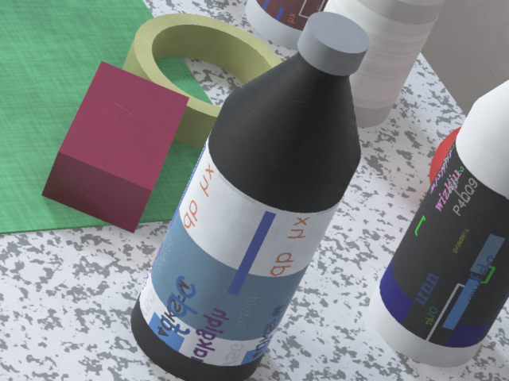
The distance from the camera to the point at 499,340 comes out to 1161 mm.
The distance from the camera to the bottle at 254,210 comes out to 982 mm.
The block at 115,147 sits 1117 mm from the camera.
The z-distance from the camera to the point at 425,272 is 1096 mm.
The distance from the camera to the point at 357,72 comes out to 1245 mm.
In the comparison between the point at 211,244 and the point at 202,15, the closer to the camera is the point at 211,244.
